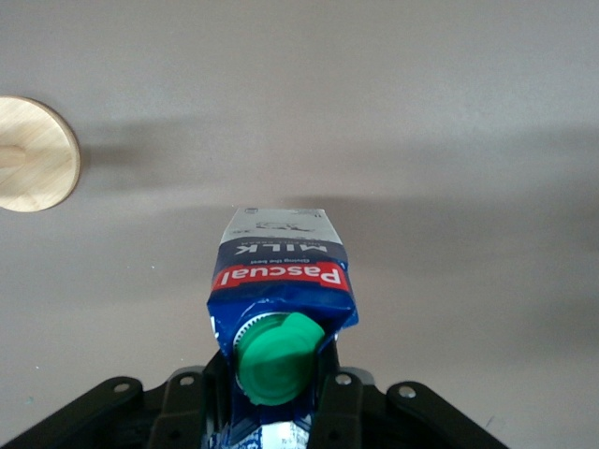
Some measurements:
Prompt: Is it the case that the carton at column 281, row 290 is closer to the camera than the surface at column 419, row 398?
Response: No

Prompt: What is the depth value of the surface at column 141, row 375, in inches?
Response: 18.5 inches

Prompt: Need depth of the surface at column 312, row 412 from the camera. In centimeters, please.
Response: 14.1 centimeters

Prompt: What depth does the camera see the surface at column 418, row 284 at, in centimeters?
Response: 45.7 centimeters

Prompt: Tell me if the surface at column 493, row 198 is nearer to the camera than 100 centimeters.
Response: Yes

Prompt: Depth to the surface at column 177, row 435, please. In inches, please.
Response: 3.3 inches

